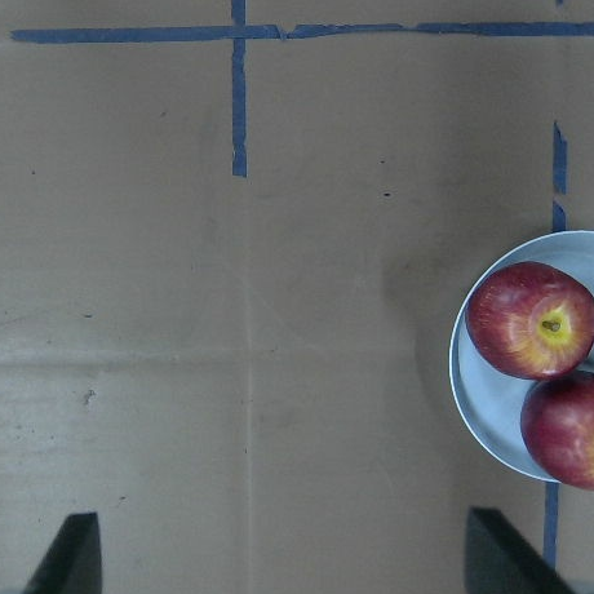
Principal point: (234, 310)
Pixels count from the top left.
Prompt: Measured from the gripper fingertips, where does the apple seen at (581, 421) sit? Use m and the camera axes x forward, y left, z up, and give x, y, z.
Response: 0.232, -0.216, -0.015

